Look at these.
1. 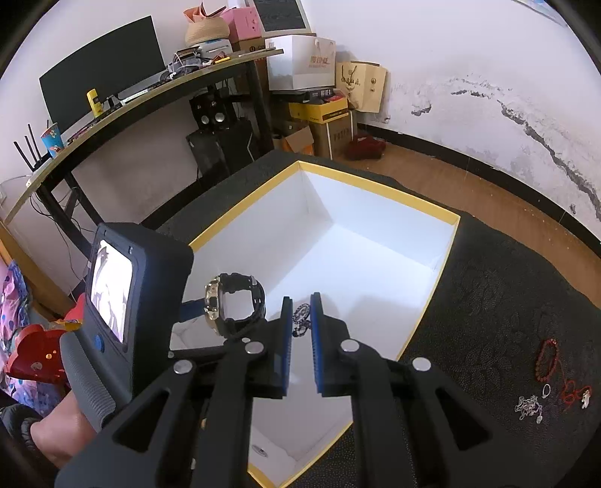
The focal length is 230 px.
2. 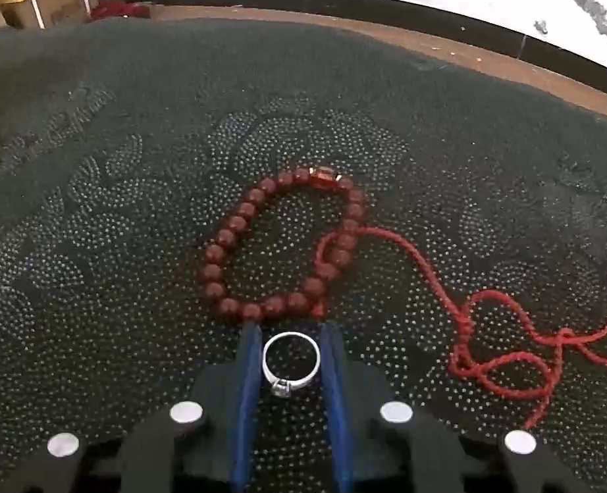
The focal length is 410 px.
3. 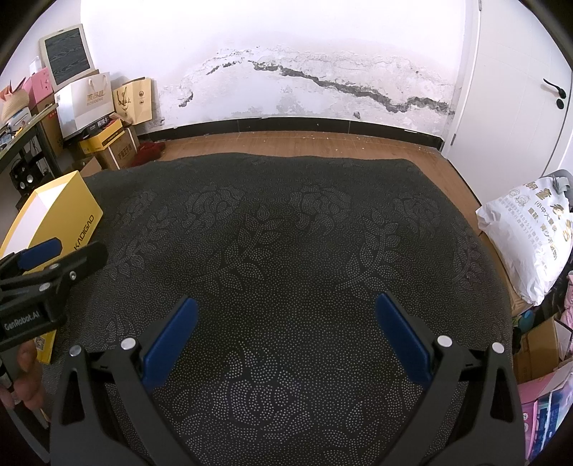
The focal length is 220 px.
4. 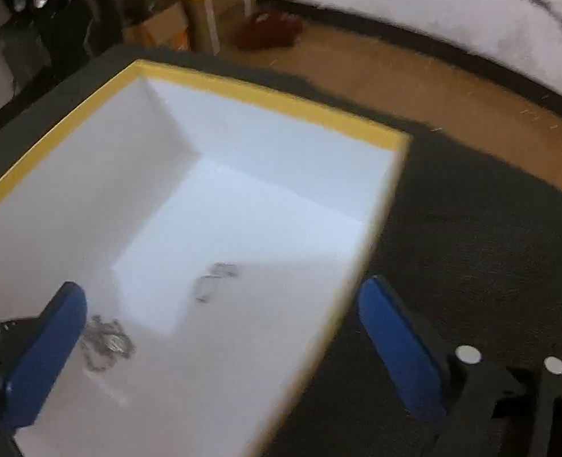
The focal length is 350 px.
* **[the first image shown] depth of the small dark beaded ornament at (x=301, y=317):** 28.8 cm
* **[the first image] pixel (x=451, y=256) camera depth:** 30.9 cm
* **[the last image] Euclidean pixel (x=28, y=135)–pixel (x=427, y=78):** 134.7 cm
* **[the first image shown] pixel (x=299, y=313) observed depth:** 29.3 cm
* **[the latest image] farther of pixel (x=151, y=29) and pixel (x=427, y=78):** Pixel (x=427, y=78)
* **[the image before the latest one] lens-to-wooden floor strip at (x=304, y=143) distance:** 134.5 cm
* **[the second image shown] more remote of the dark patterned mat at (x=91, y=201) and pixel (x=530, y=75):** Pixel (x=530, y=75)
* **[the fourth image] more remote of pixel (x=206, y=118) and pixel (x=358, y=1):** Pixel (x=358, y=1)
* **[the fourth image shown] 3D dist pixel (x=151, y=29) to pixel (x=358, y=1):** 90.7 cm
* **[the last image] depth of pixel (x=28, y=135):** 38.3 cm
